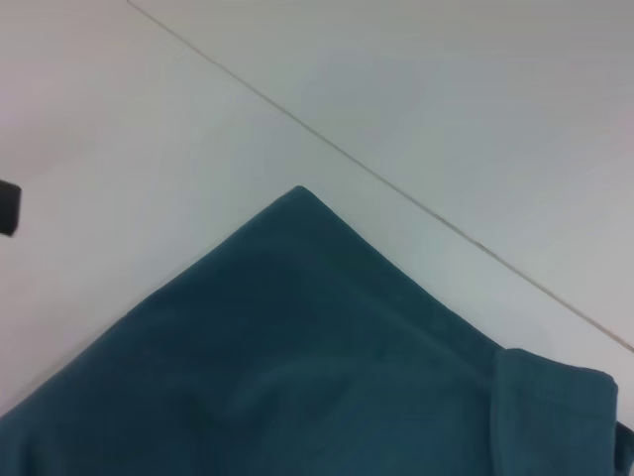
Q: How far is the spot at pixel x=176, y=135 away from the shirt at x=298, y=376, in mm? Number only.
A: 208
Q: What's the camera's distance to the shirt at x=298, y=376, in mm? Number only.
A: 324
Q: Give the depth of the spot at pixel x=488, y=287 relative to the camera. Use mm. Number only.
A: 376
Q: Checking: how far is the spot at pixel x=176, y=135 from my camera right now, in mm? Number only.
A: 436
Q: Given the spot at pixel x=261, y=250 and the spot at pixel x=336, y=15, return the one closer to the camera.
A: spot at pixel x=261, y=250
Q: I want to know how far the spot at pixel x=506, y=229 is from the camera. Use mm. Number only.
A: 408
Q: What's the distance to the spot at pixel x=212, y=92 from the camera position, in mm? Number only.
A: 470
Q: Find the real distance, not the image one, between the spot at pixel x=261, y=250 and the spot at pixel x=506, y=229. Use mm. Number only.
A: 167
